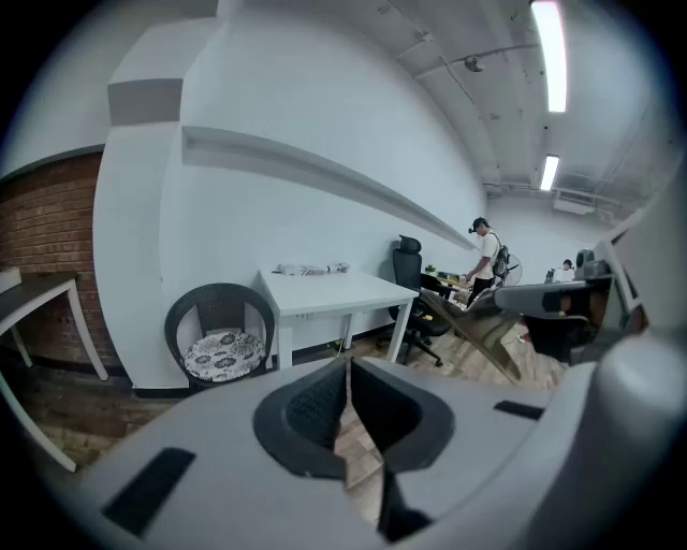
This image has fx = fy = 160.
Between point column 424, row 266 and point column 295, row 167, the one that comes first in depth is point column 295, row 167.
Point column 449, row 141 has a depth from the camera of 1.74 m.
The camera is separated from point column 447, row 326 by 1.26 m.
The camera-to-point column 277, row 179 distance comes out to 0.87 m.
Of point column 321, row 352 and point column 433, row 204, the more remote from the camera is point column 433, row 204.
